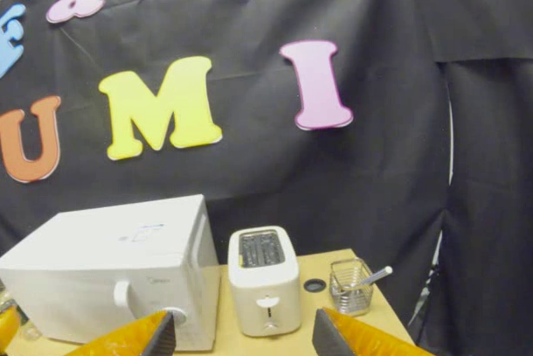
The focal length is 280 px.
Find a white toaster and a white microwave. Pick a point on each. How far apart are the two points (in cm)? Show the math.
White toaster: at (262, 267), depth ~ 48.3 cm
White microwave: at (114, 262), depth ~ 38.5 cm
Gap across the image ~ 23.1 cm
Depth gap = 48.3 - 38.5 = 9.8 cm
Straight-line distance = sqrt(gap across the image**2 + depth gap**2) = sqrt(23.1**2 + 9.8**2) = 25.1 cm
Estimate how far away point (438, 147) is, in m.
0.724
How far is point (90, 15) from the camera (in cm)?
61.6
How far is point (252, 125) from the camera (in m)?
0.763
